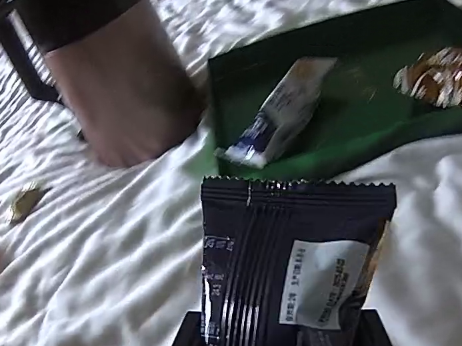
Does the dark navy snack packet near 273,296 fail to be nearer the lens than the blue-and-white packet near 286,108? no
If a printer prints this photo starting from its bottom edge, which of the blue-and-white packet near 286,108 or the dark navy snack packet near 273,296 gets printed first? the dark navy snack packet
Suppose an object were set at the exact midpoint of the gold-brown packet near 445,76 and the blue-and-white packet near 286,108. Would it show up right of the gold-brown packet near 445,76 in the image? no
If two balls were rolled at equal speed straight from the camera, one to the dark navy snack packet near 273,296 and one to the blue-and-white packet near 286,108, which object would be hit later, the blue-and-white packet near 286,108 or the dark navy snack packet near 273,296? the blue-and-white packet
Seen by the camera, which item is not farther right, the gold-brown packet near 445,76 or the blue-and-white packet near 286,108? the blue-and-white packet
